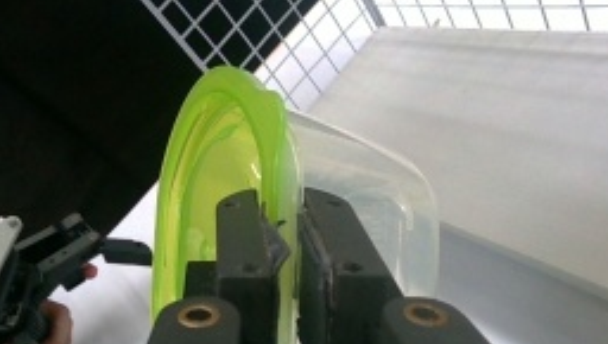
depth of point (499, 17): 0.413 m
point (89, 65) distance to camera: 1.228 m
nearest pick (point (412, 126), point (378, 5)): Point (412, 126)
